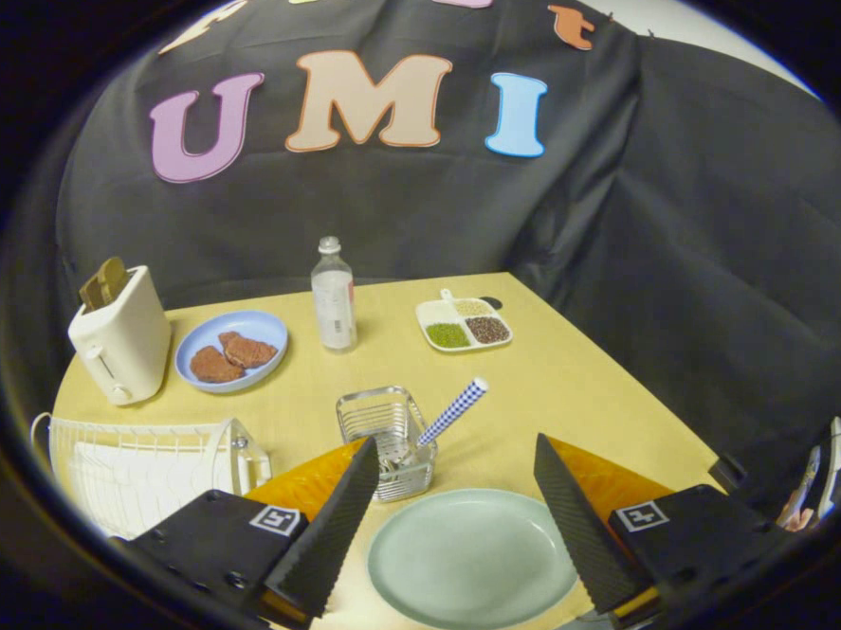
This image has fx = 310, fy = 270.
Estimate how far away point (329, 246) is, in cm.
40.6
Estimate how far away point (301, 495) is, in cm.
7.8
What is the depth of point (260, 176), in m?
0.528
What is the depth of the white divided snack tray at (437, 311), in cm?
64.8
